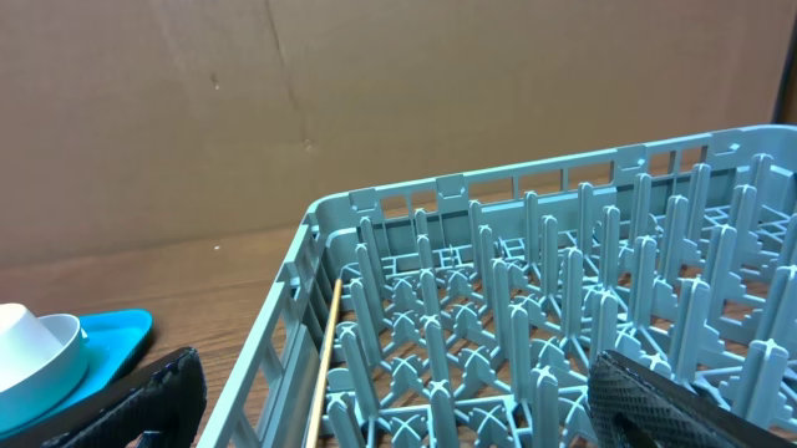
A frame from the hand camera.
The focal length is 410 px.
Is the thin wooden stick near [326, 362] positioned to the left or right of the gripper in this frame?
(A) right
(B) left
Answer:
(B) left
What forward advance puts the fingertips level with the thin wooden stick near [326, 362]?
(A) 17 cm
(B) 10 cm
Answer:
(A) 17 cm
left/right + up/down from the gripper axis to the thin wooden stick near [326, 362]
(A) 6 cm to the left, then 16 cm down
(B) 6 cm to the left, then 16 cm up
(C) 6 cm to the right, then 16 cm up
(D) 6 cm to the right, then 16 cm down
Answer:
(A) 6 cm to the left, then 16 cm down
